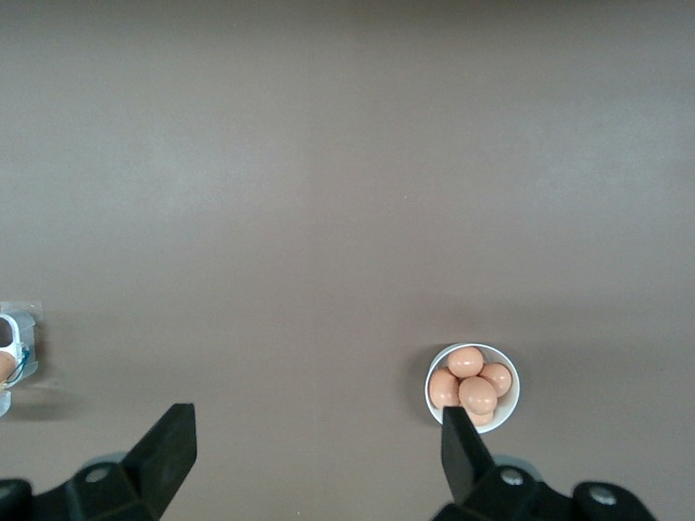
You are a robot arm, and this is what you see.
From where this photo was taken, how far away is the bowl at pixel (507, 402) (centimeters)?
52.8 cm
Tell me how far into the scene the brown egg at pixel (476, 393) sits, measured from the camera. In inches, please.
19.7 in
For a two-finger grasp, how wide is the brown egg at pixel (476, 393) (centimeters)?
4.2 cm
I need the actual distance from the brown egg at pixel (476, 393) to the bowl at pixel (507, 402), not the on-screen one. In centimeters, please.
6.0 cm
